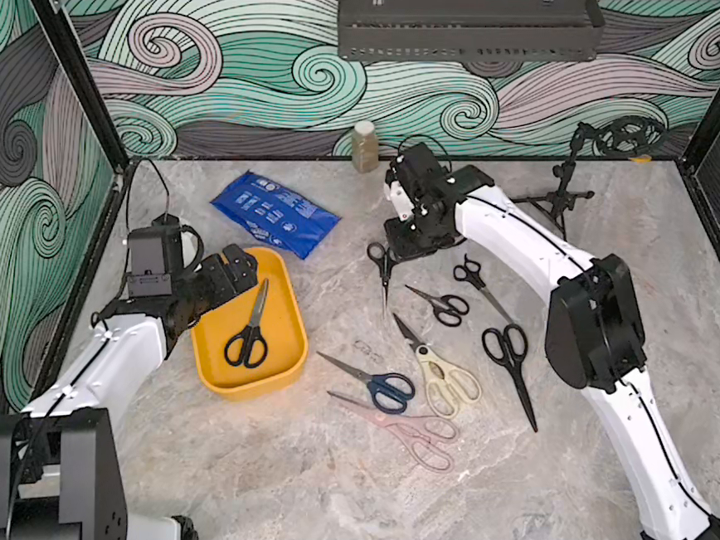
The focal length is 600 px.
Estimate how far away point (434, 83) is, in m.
1.137
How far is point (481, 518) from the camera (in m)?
0.806
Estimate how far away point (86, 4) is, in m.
1.016
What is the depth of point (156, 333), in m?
0.620
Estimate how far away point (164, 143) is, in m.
1.254
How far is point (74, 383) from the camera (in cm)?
50.1
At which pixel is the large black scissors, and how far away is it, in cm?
(507, 347), 96.8 cm
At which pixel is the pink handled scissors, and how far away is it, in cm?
(426, 436), 87.1 cm
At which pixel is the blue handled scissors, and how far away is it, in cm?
(390, 391), 91.1 cm
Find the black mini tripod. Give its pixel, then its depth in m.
(627, 138), 0.932 m
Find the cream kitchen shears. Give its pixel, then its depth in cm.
(445, 383), 92.0 cm
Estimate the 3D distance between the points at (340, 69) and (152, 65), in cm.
34.6
